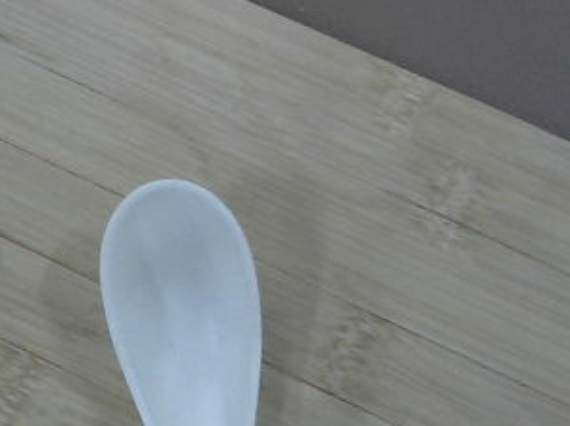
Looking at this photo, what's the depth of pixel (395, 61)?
It's roughly 25.0 centimetres from the lens.

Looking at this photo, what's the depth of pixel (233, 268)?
It's roughly 20.8 centimetres from the lens.

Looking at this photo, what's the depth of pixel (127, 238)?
It's roughly 20.4 centimetres from the lens.

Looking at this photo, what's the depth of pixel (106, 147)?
It's roughly 22.6 centimetres from the lens.

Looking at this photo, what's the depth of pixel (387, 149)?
It's roughly 23.1 centimetres from the lens.

